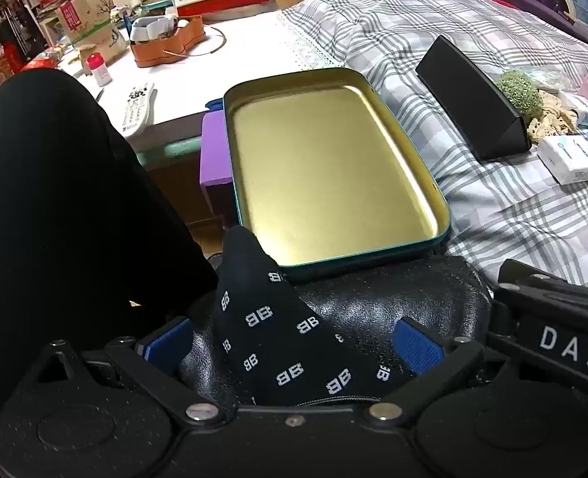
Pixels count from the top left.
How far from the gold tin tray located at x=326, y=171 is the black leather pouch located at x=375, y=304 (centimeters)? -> Roughly 17.4cm.
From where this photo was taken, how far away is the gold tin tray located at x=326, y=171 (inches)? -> Roughly 13.5in.
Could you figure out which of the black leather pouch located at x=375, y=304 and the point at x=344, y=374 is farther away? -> The black leather pouch located at x=375, y=304.
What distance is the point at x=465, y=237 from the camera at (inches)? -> Roughly 10.5in.
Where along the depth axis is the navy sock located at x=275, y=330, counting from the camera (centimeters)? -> Roughly 18.6cm.
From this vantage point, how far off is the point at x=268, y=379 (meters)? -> Roughly 0.177m.
